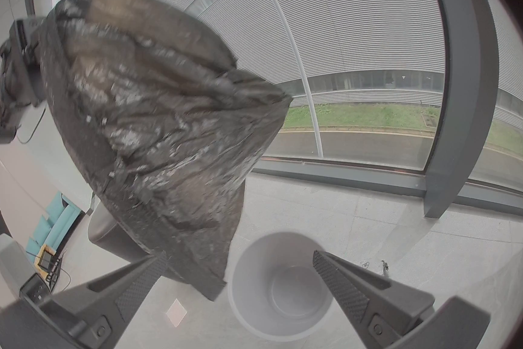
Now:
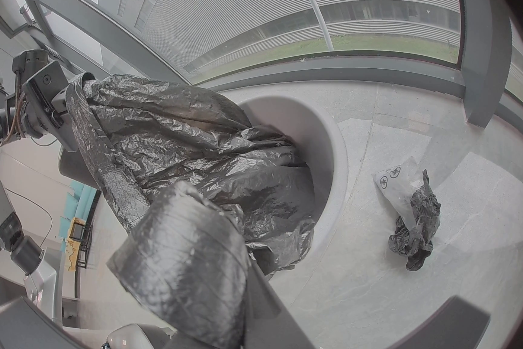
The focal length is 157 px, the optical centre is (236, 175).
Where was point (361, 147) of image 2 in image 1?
[342, 243]
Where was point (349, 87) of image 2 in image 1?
[337, 193]
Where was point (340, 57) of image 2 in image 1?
[332, 167]
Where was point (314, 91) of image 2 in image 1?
[309, 192]
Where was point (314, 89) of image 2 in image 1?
[310, 190]
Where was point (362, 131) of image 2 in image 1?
[344, 231]
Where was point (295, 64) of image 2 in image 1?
[296, 166]
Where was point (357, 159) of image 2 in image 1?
[339, 252]
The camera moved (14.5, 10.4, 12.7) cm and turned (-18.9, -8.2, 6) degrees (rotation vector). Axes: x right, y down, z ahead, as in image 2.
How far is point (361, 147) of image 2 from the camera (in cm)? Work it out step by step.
Match in image 1: (342, 243)
Lens distortion: too large to triangulate
Estimated depth ≈ 29.7 cm
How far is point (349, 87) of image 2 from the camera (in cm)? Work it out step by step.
Match in image 1: (337, 193)
Lens distortion: too large to triangulate
Estimated depth ≈ 35.8 cm
